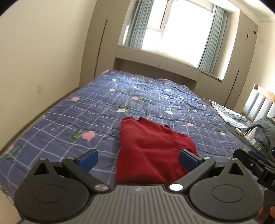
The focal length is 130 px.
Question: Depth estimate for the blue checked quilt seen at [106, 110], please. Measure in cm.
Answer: 54.1 cm.

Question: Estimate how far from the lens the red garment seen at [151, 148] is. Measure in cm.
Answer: 34.9 cm.

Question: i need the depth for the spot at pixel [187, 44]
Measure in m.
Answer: 2.018 m.

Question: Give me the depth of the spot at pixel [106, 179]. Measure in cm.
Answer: 26.5 cm.

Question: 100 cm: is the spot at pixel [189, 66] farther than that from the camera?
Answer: Yes.

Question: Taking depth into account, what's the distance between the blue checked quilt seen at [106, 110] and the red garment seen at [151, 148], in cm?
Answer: 28.6 cm.

